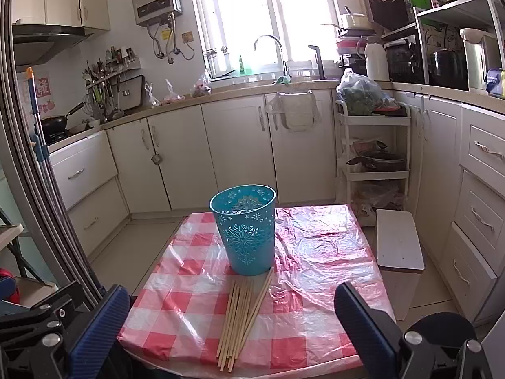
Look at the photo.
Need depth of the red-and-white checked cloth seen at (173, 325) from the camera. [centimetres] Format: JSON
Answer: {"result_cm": 41.9}
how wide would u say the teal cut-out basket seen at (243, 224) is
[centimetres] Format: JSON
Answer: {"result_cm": 10.8}
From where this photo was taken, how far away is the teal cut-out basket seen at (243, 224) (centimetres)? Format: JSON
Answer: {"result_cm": 44.6}
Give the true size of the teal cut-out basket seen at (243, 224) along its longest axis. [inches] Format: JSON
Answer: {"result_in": 7.5}
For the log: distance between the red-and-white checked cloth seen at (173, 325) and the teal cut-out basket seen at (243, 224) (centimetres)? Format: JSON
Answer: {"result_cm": 22.6}
